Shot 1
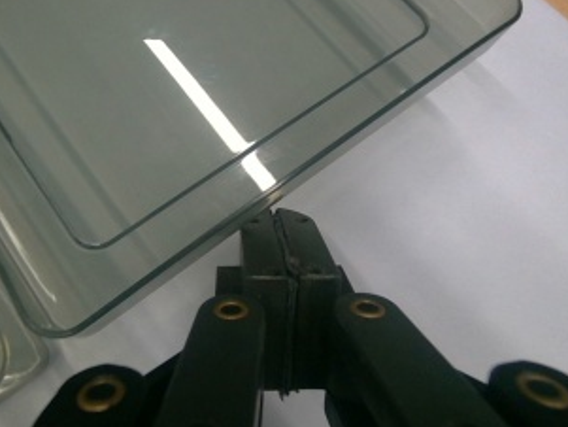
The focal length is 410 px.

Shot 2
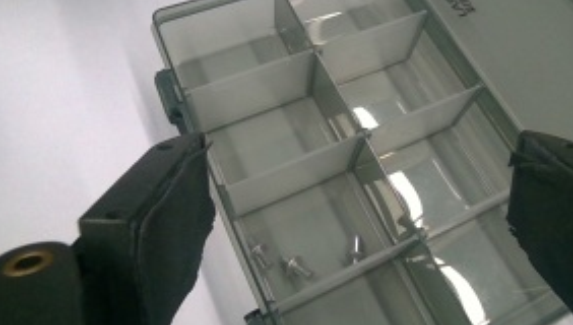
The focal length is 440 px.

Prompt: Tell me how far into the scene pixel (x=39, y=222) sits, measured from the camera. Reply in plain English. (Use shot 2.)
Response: The camera is 216 mm from pixel (x=39, y=222).

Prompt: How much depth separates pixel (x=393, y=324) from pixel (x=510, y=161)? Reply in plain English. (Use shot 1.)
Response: I'd say 70 mm.

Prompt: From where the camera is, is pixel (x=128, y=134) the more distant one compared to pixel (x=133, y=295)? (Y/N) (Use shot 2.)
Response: Y.

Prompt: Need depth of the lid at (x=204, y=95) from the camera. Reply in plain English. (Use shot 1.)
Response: Its depth is about 122 mm.

